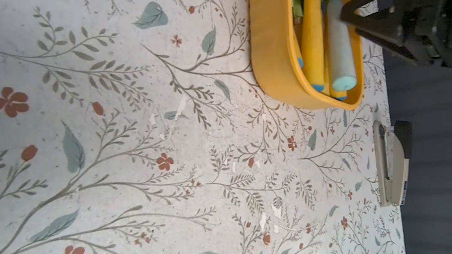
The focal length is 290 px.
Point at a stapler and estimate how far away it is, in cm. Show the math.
Location: (393, 139)
Edges: (392, 127), (392, 205)
Size in pixels = 205 − 127 = 78 px
Real size ≈ 13.4 cm
Depth = focal length × real size / size in pixels = 290 × 13.4 / 78 = 49.8 cm
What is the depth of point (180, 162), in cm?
24.0
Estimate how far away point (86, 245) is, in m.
0.184
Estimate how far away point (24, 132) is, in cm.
16.8
